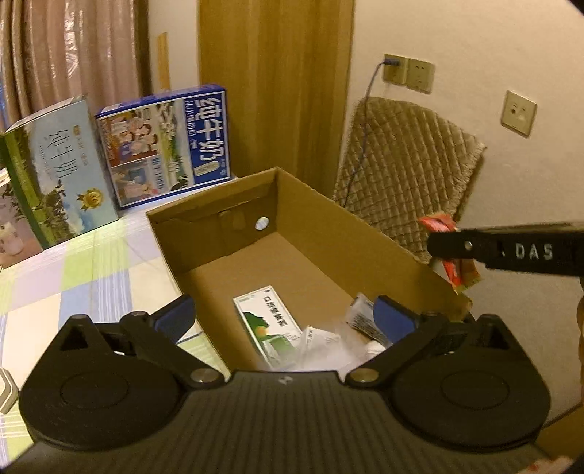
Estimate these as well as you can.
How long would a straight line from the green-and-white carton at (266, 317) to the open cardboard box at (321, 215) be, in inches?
About 6.2 in
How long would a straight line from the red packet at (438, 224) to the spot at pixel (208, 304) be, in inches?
About 12.4 in
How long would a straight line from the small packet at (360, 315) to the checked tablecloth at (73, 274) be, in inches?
About 19.5 in
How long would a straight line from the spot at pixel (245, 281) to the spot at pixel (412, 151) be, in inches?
About 22.2 in
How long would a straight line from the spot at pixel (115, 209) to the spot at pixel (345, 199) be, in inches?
About 27.5 in
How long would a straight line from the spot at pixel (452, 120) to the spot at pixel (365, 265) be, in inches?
About 21.2 in
